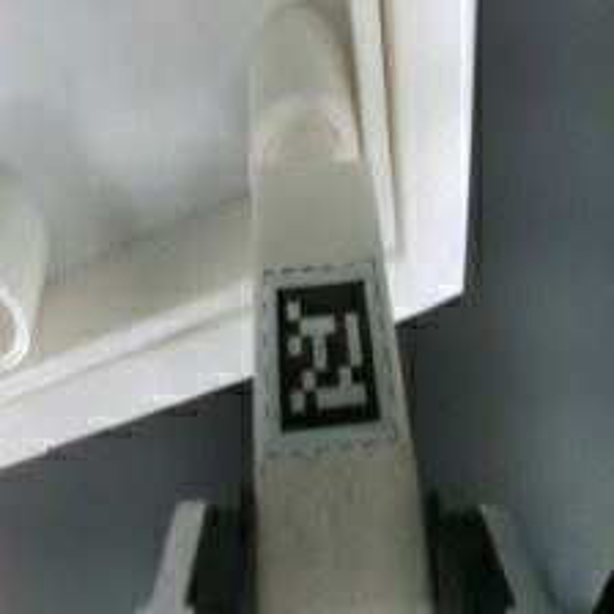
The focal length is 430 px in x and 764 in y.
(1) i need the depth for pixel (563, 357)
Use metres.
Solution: 0.233 m
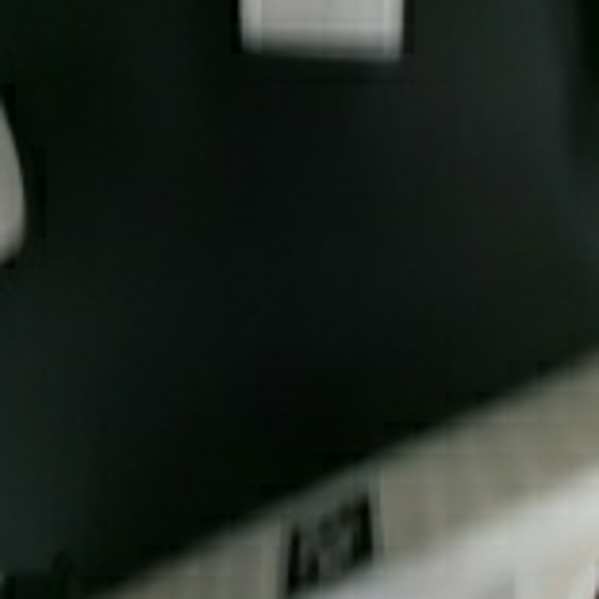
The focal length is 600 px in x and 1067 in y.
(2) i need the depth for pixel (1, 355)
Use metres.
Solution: 0.155 m
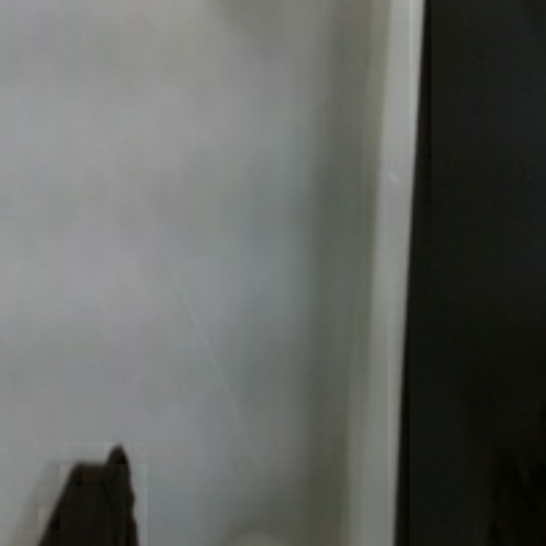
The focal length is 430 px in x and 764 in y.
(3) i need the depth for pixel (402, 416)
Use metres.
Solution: 0.134 m
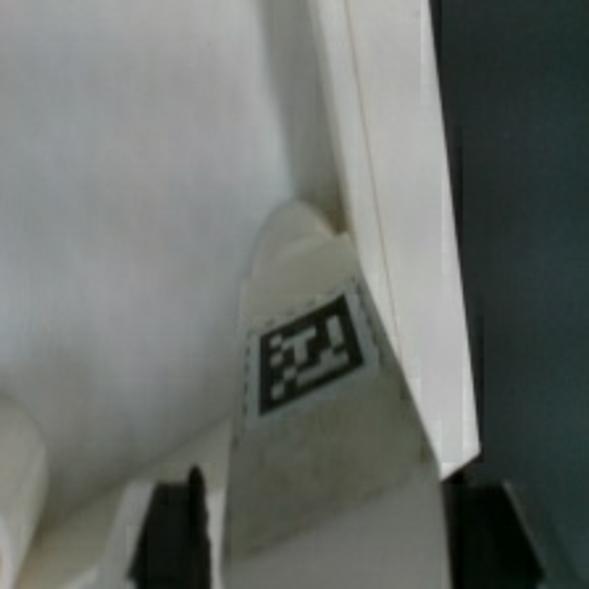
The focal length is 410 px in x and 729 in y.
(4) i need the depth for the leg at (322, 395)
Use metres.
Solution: 0.078 m
